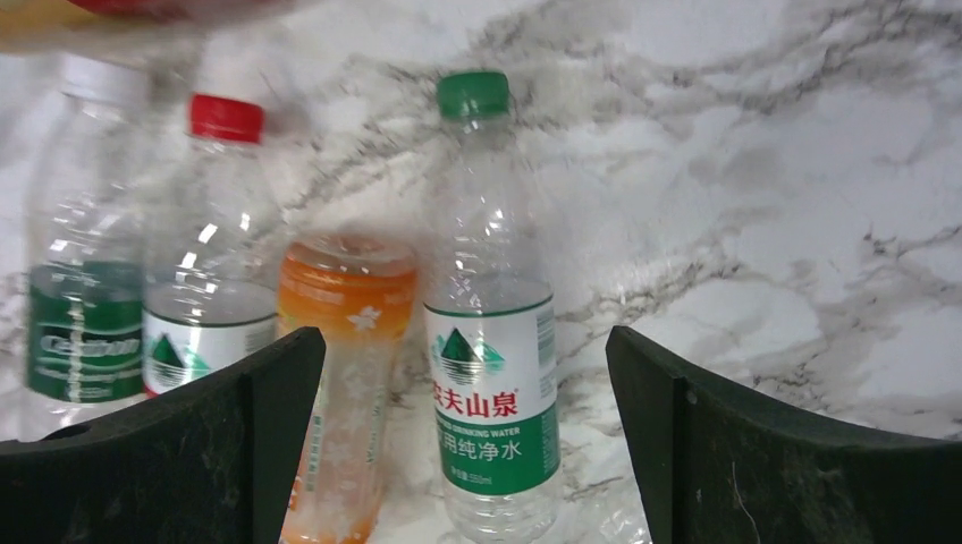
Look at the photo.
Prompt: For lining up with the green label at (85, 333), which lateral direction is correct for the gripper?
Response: Left.

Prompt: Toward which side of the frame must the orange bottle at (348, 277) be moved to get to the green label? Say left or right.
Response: Left.

